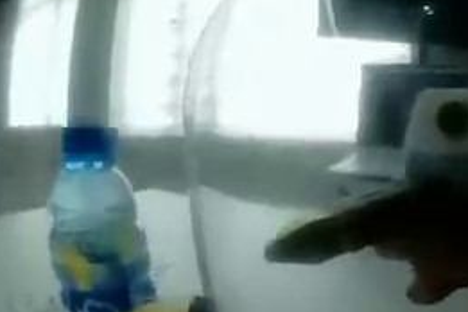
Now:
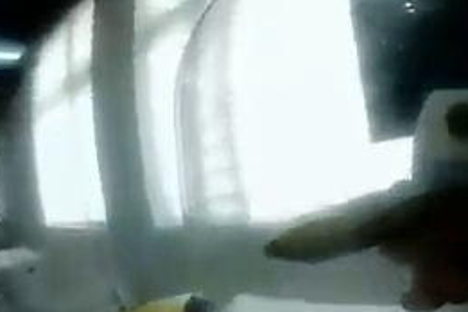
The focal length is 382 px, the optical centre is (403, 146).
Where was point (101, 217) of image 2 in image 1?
[61, 123]
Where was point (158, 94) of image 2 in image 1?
[141, 4]
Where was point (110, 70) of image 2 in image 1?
out of view
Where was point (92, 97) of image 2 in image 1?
[79, 5]
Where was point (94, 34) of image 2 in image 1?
out of view
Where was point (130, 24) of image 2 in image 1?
out of view
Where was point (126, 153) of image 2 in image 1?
[99, 59]
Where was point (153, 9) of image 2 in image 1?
out of view
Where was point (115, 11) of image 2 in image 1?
out of view
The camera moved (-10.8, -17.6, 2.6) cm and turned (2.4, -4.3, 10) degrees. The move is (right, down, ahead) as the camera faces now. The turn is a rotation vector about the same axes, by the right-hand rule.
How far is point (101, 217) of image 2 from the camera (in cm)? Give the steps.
Match in image 1: (61, 123)
Lens distortion: too large to triangulate
Depth ~ 195.8 cm
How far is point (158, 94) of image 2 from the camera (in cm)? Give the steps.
Match in image 1: (141, 4)
Lens distortion: too large to triangulate
Depth ~ 173.5 cm
